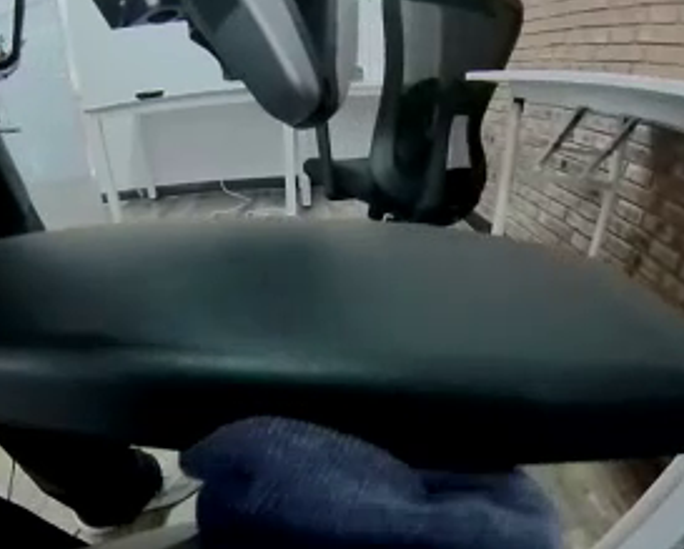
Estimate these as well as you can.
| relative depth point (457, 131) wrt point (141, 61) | -48.6 inches |
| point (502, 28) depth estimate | 40.3 inches |
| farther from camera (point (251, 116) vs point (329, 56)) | Point (251, 116) |
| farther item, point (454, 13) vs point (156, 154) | Point (156, 154) |
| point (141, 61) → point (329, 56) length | 116.9 inches |
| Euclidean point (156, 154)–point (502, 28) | 98.5 inches |
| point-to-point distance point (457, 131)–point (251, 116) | 77.4 inches |
